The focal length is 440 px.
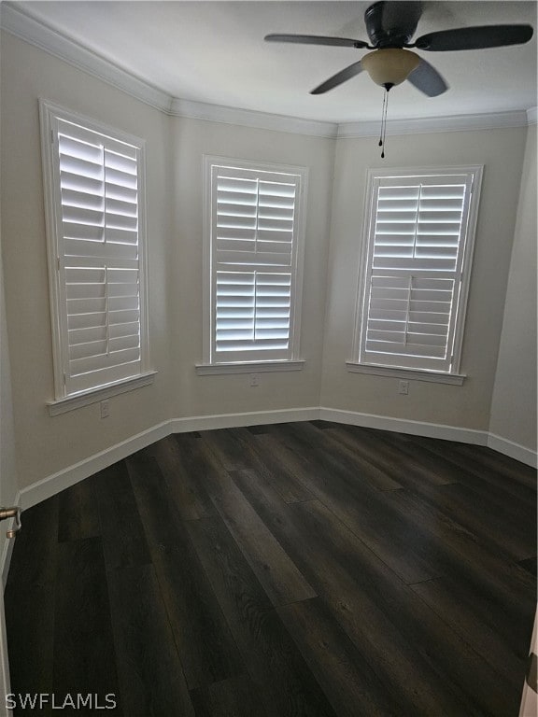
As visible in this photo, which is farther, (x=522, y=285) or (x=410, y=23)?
(x=522, y=285)

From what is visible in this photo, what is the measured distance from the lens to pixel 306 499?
2914 millimetres

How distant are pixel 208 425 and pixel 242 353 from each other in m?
0.74

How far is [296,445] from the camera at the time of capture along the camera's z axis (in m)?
3.79

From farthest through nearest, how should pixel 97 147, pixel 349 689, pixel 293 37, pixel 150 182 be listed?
pixel 150 182
pixel 97 147
pixel 293 37
pixel 349 689

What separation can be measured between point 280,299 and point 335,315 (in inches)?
22.8

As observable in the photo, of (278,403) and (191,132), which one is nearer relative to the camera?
(191,132)

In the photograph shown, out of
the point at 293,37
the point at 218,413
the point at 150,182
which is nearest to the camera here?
the point at 293,37

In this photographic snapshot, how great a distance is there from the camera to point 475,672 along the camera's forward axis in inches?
66.9

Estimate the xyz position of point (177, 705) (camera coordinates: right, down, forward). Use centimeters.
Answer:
(-32, 122, 154)

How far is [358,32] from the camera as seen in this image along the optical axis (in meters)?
2.35

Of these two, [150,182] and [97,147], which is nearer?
[97,147]

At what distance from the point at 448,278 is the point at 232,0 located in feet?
8.73

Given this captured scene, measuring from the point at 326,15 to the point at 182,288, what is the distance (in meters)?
2.16

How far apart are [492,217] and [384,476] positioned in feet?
7.55

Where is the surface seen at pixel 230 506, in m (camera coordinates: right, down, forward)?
(-0.25, 0.95, 2.80)

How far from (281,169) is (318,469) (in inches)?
101

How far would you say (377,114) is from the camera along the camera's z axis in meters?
3.62

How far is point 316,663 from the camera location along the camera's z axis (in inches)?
67.5

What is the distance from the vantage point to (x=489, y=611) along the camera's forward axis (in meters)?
2.01

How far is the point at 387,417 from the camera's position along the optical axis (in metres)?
4.23

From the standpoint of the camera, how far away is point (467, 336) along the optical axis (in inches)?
152

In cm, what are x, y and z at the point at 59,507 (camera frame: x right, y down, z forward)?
(-129, 92, 270)
